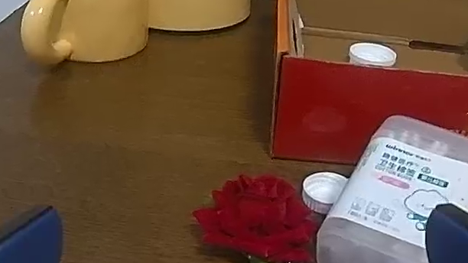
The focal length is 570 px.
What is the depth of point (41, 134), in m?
0.357
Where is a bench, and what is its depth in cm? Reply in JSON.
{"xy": [112, 125], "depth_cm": 37.6}
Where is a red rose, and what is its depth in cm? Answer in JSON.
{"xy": [258, 220], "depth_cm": 25.3}
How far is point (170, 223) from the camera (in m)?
0.290
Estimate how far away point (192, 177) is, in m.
0.328
